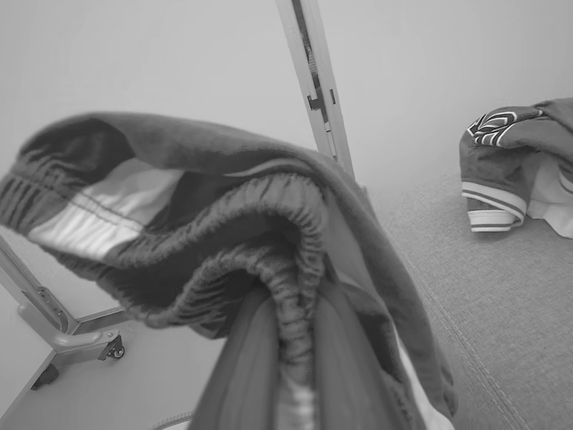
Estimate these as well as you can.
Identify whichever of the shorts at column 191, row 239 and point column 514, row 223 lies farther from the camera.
Point column 514, row 223.
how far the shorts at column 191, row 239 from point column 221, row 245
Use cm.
About 0.8 centimeters.
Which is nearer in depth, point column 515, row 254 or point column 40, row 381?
Point column 515, row 254.
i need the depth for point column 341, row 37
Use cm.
About 65.2 centimeters.
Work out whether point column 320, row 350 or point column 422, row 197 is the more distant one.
Point column 422, row 197.
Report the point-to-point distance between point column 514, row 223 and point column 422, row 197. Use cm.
About 13.9 centimeters.
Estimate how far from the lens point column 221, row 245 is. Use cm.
About 8.2 centimeters.
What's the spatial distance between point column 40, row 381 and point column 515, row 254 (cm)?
About 120.5 centimeters.
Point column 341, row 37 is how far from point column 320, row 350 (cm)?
About 73.7 centimeters.
